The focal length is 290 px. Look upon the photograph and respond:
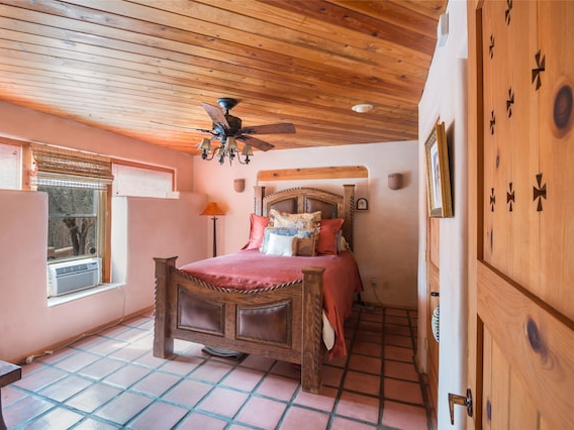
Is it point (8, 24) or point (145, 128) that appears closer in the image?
point (8, 24)

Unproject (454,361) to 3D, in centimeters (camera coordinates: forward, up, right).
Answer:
(112, -56, 64)

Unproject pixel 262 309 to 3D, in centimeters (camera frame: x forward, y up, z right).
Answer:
(223, -72, -19)

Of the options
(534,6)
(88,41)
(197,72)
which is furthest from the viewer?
(197,72)

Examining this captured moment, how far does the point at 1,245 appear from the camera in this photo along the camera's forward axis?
231 centimetres

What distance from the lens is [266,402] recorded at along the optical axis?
196 centimetres

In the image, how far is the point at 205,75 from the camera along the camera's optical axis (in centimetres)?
200

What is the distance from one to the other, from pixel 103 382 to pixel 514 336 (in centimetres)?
261

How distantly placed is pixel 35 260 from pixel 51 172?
840 millimetres

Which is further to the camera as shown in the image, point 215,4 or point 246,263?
point 246,263

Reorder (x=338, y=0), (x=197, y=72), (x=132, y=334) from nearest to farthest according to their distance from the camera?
(x=338, y=0)
(x=197, y=72)
(x=132, y=334)

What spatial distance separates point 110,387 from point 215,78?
233 cm

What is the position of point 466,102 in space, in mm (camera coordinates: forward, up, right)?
(1034, 398, 634)

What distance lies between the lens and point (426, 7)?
134 centimetres

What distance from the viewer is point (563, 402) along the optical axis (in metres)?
0.37

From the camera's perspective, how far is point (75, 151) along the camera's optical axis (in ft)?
9.98

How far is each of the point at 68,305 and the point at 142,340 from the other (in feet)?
2.55

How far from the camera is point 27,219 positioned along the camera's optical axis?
248 cm

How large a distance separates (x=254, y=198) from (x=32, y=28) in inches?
126

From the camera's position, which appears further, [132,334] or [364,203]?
[364,203]

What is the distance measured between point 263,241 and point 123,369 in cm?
184

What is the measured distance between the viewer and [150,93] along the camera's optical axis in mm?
2325

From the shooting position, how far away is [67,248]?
3064mm
